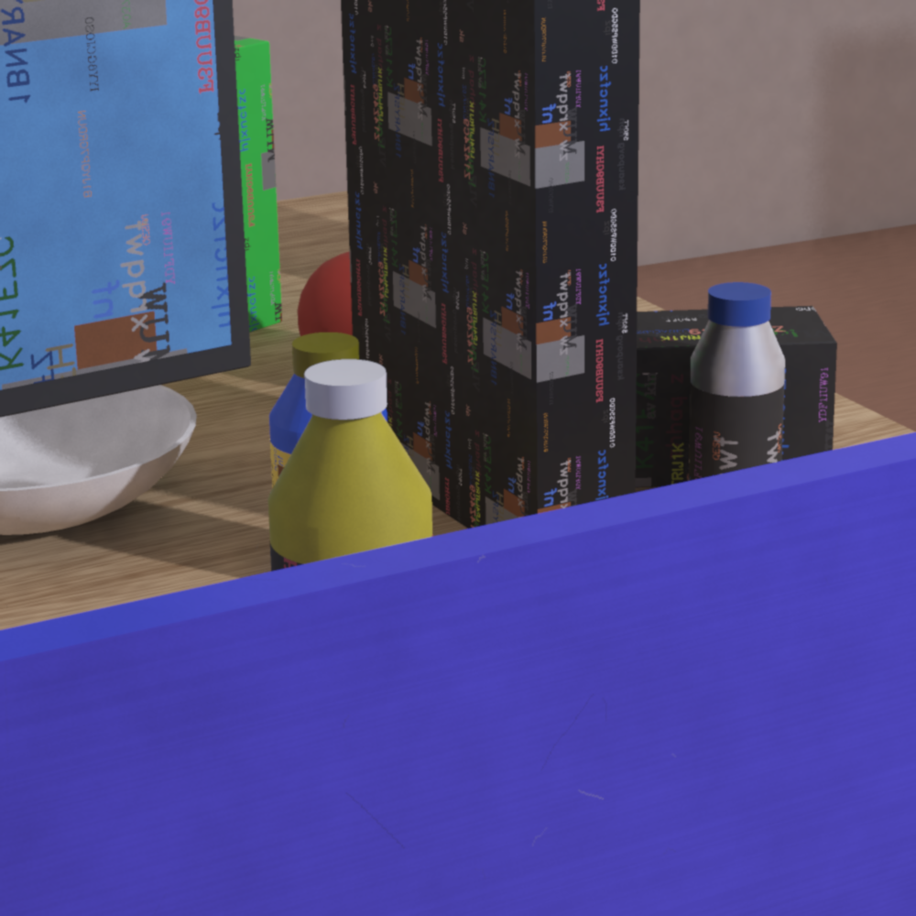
How far back from the lens is the bottle at column 736, row 385? Reply in plain English. -> Its depth is about 113.0 cm.
Which is farther from the spot the photo was taken from, pixel column 636, row 116 or pixel column 223, row 471? Reply in plain English. -> I think pixel column 223, row 471.
How far off is the bottle at column 736, row 385 from pixel column 606, row 271? Reply in plain English. -> Close to 10.2 cm.
distance camera pixel column 629, row 190
Reply in plain English. -> Estimated at 106.1 cm.
Guess how far pixel column 0, row 624 is from the lens. Reply in plain English. -> Maybe 106.3 cm.
